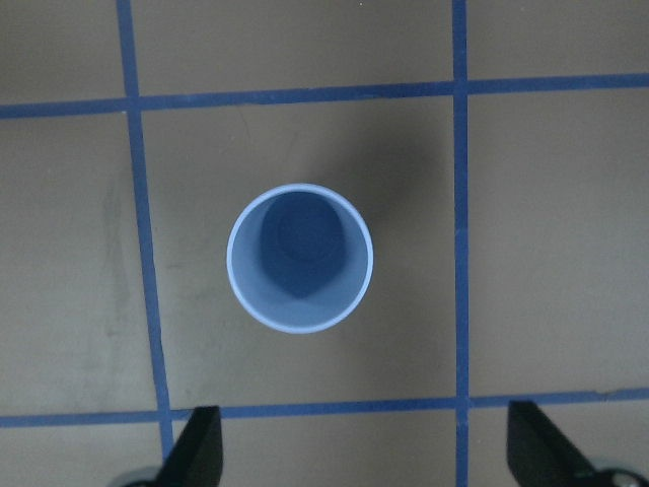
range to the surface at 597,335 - 0.37 m
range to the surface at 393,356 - 0.37 m
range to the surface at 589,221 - 0.35 m
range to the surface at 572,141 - 0.34 m
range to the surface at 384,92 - 0.34 m
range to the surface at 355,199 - 0.35 m
